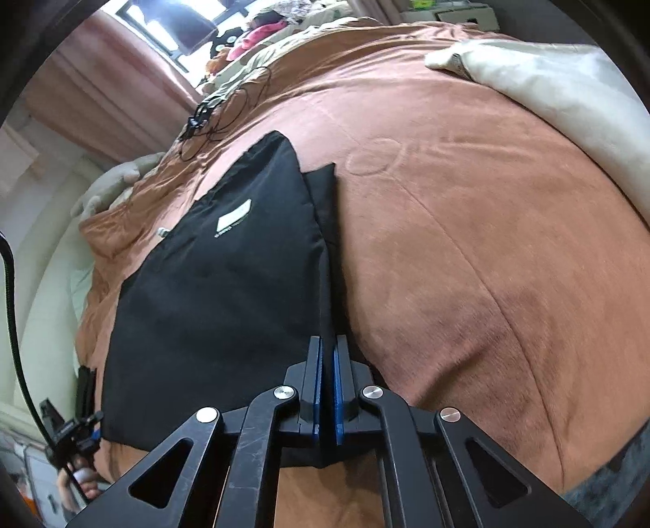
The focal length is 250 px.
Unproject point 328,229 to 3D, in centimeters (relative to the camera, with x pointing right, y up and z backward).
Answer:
(0.1, 3.5, -17.4)

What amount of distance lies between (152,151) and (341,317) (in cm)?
181.0

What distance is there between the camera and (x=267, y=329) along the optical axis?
0.517 ft

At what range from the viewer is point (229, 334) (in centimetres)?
17.3

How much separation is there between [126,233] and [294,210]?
0.899m

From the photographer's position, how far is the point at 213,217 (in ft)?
0.866

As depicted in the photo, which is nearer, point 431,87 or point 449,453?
point 449,453

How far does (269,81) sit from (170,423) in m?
0.766

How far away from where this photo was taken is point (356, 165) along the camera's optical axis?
195 mm

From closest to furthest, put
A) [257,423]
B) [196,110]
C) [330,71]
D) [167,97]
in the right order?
[257,423] → [330,71] → [196,110] → [167,97]

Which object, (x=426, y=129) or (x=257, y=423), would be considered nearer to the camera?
(x=257, y=423)

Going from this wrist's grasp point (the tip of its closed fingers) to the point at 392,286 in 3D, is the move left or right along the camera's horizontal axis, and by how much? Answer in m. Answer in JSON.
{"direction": "right", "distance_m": 0.033}

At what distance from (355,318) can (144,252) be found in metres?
0.698

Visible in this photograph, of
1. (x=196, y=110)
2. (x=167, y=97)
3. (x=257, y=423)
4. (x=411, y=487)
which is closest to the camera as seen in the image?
(x=411, y=487)

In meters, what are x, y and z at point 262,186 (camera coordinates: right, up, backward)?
(-0.066, 0.095, -0.238)

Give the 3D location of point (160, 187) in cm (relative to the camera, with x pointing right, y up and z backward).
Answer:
(-54.3, 30.0, -64.7)

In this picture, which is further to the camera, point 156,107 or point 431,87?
point 156,107

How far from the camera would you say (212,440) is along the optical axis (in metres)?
0.056

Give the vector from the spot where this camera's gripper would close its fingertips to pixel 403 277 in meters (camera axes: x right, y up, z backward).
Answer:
(0.040, 0.038, -0.001)

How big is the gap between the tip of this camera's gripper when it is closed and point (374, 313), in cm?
3.0

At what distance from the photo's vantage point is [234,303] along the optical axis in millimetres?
182

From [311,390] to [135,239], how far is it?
93.1cm

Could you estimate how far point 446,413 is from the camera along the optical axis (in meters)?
0.066

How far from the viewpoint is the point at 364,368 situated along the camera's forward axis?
0.093 m

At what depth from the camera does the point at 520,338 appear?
0.281ft

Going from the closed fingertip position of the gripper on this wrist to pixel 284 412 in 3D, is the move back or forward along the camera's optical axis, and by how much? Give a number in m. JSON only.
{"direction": "back", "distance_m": 0.056}

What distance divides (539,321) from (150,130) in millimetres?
1858
